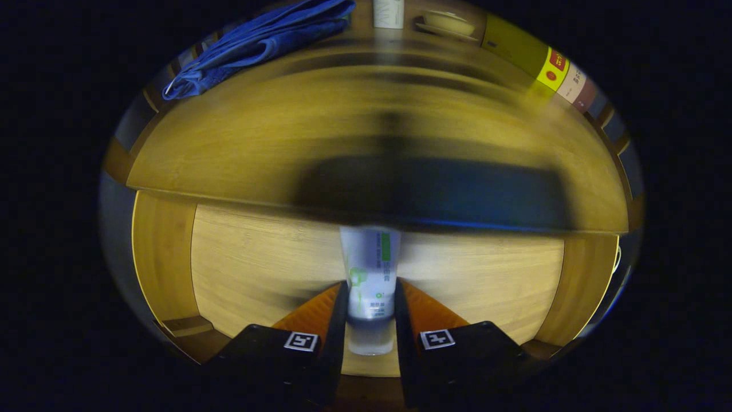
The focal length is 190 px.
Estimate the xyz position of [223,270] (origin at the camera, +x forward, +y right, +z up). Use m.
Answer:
(0.159, -0.169, -0.084)

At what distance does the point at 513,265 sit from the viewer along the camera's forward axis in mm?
131

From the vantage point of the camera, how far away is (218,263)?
0.160 metres

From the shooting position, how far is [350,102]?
131 mm

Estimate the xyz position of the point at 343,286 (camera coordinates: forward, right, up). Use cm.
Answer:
(13.0, -1.8, -7.0)

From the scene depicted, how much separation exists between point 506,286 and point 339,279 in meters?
0.166

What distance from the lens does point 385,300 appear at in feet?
0.372

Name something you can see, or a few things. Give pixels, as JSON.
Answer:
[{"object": "crumpled blue cloth towel", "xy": [257, 42]}, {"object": "pale shallow dish", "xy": [449, 23]}, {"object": "open light-wood drawer", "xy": [257, 269]}, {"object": "white container", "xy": [389, 14]}, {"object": "wooden countertop", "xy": [240, 143]}]

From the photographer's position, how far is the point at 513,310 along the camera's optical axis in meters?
0.132

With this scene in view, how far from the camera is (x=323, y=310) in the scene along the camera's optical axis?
9.3cm

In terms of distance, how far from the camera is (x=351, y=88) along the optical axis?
13.0cm

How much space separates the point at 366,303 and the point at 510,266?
140mm

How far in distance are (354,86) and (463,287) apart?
0.738 ft

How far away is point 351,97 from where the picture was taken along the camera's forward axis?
13.1 centimetres

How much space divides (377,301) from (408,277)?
0.041m
